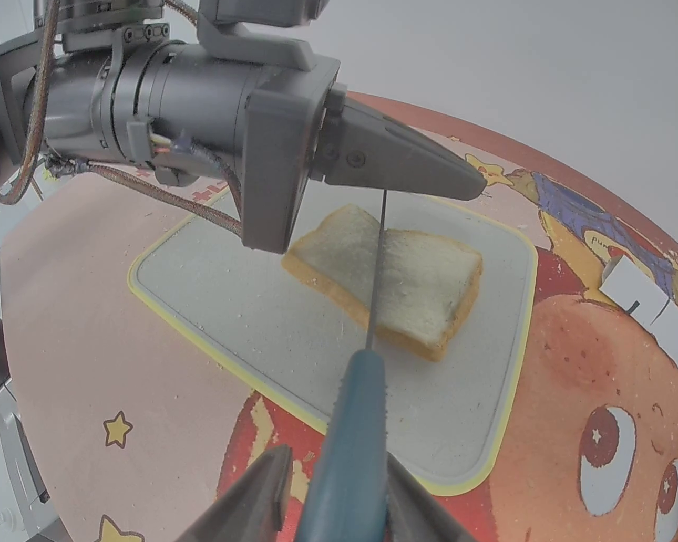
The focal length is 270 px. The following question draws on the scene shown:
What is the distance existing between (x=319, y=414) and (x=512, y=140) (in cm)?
44.3

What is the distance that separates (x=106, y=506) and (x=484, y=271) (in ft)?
0.86

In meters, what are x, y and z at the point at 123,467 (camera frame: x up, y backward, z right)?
(-0.096, -0.092, -0.110)

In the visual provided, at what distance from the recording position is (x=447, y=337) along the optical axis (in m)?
0.13

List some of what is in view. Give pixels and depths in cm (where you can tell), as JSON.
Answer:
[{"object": "knife", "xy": [347, 518]}, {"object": "cutting board", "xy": [245, 296], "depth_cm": 15.9}, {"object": "bread slice", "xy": [388, 274], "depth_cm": 14.8}]

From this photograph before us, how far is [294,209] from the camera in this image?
81mm

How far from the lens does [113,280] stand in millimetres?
173

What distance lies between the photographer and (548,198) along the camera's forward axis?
254 millimetres

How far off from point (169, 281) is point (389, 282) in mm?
144

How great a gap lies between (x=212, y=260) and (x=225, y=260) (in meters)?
0.01

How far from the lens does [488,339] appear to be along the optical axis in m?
0.14

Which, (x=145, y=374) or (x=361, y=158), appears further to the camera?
(x=145, y=374)

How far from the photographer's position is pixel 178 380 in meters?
0.12

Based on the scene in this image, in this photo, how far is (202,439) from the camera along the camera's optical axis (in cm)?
10.6

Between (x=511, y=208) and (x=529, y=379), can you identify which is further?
(x=511, y=208)

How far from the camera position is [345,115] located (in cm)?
9.7

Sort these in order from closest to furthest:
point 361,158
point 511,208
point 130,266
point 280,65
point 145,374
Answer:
point 280,65 < point 361,158 < point 145,374 < point 130,266 < point 511,208

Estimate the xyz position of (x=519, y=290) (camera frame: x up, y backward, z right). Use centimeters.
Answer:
(-1.0, -16.3, 12.0)
